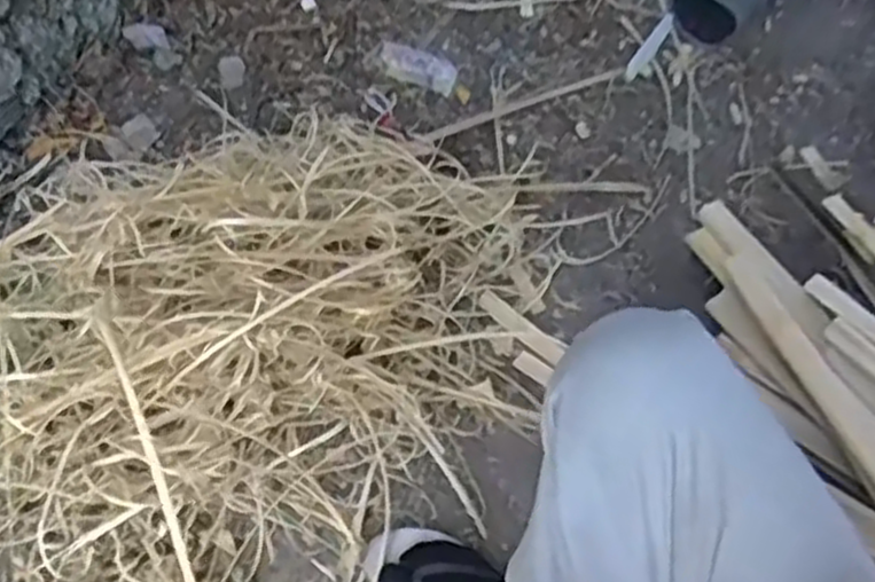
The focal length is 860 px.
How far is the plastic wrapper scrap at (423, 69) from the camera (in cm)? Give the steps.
Edge pixels: (378, 54), (456, 81)
Actual span ≈ 11.5 cm
Span in the image = √((456 - 378)² + (81 - 54)²) = 83 px
Distance from the camera = focal length · actual span / span in the image = 860 · 11.5 / 83 = 119.2 cm
